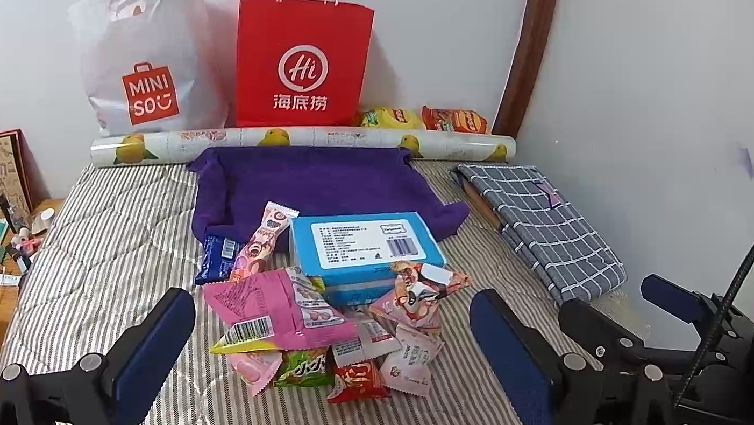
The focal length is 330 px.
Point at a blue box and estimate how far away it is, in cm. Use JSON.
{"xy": [351, 251], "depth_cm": 32.9}
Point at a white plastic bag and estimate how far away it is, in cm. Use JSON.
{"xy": [142, 37], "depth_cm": 39.6}
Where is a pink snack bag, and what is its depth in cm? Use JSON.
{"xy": [274, 310], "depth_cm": 21.6}
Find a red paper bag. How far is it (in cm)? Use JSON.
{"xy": [300, 50], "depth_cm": 51.1}
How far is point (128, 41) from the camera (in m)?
0.392
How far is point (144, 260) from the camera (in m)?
0.346
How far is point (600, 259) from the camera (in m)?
0.422
